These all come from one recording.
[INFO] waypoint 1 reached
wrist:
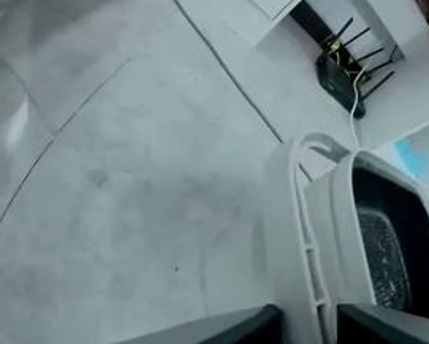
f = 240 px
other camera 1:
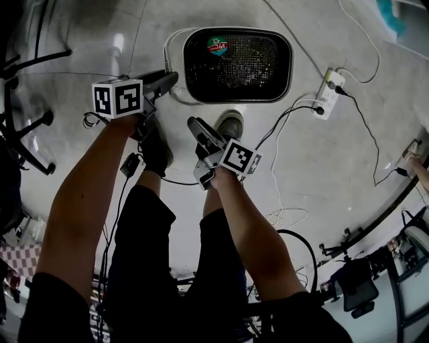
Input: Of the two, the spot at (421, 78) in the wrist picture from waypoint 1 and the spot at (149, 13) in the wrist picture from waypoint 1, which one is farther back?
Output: the spot at (421, 78) in the wrist picture from waypoint 1
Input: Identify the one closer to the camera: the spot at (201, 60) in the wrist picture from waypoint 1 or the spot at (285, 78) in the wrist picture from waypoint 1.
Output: the spot at (201, 60) in the wrist picture from waypoint 1
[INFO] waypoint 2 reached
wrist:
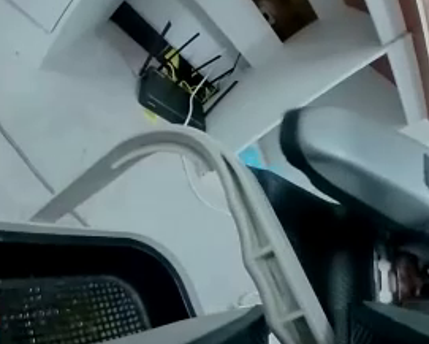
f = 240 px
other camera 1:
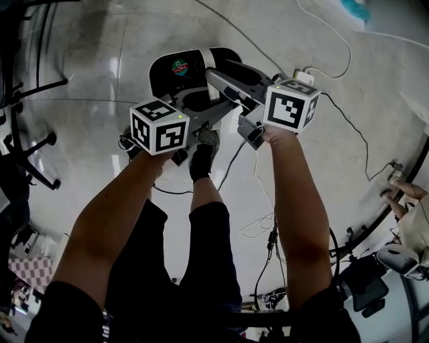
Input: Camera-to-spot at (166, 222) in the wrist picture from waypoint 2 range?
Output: roughly 57.6 cm
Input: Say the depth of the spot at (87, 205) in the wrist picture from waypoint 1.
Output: roughly 26.7 cm
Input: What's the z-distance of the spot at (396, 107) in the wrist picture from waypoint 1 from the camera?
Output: roughly 67.3 cm
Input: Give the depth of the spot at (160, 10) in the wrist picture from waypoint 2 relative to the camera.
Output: roughly 86.3 cm
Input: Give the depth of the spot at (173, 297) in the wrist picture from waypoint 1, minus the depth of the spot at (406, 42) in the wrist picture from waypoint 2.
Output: -17.2 cm
